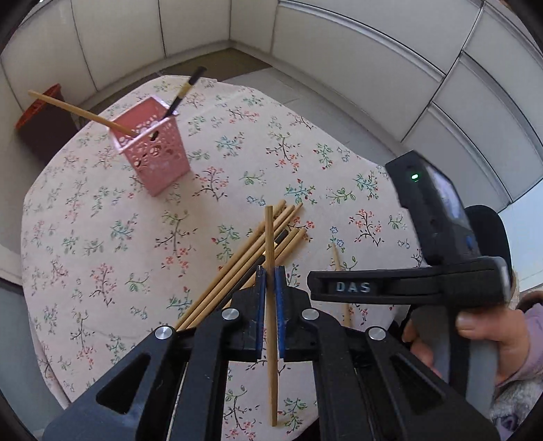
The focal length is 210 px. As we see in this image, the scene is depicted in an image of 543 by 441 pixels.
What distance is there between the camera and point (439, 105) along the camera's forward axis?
1.389 ft

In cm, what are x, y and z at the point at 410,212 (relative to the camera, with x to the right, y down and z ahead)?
(8.6, -0.5, 11.2)

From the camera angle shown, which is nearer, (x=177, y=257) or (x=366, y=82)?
(x=177, y=257)

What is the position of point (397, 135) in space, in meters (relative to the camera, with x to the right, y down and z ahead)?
(0.453, -0.308, 0.633)

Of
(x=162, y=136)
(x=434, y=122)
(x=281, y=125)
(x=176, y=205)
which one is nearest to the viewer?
(x=162, y=136)

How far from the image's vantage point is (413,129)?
0.56 metres

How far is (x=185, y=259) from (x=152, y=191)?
0.10 m

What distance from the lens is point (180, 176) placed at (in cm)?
27.6

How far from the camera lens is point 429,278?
8.8 cm

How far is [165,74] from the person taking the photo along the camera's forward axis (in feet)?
2.71

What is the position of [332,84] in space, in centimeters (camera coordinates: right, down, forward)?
(24.7, -54.7, 71.2)

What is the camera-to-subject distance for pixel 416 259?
26.1 cm

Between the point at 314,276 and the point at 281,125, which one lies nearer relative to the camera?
the point at 314,276

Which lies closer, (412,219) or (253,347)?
(253,347)

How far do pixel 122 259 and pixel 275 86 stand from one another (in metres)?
0.92

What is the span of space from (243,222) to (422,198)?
0.20 m

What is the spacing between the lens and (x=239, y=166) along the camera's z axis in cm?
29.2

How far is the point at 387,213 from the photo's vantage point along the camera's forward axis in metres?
0.29

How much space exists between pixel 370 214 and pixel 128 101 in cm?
50.7

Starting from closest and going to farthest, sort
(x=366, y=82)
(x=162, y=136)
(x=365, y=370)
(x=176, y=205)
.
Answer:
(x=365, y=370) < (x=162, y=136) < (x=176, y=205) < (x=366, y=82)

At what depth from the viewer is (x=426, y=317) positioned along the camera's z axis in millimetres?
88

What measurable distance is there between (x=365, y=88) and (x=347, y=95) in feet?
0.31

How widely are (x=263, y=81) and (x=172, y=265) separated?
927mm
